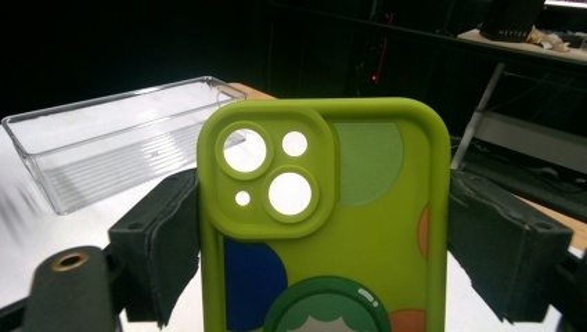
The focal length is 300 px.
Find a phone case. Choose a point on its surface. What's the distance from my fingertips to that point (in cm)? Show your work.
Where the fingertips would meet: at (316, 183), depth ≈ 11.2 cm
Phone case: at (324, 194), depth ≈ 8.5 cm
Ahead = object depth - fingertip depth = 8.5 - 11.2 = -2.7 cm
Right of the fingertips ≈ 0.0 cm
Down from the fingertips ≈ 0.2 cm
Distance = √(ahead² + right² + down²) = √((-2.7)² + 0.0² + 0.2²) = 2.7 cm
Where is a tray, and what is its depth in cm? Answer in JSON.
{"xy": [98, 144], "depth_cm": 29.9}
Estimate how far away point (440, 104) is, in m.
1.734
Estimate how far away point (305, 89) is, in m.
1.629
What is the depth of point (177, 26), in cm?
109.8
